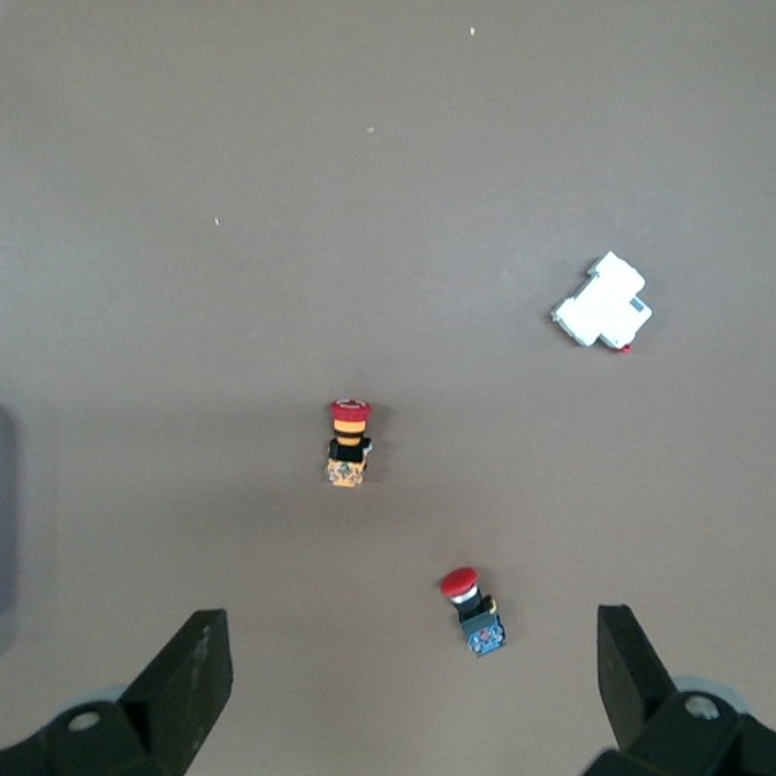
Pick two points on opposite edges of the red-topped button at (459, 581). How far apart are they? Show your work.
True span ≈ 3.7 cm
Edge pixels: (441, 591), (476, 573)
Apparent span = √((476 − 441)² + (591 − 573)²) = 39 px
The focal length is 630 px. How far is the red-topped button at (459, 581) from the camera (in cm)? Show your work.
Depth = focal length × true span ÷ apparent span = 630 × 3.7 ÷ 39 = 59.8 cm
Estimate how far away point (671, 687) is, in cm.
11.3
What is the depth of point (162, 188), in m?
0.579
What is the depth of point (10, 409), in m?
0.599
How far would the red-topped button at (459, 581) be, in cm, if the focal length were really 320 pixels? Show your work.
Depth = focal length × true span ÷ apparent span = 320 × 3.7 ÷ 39 = 30.4 cm
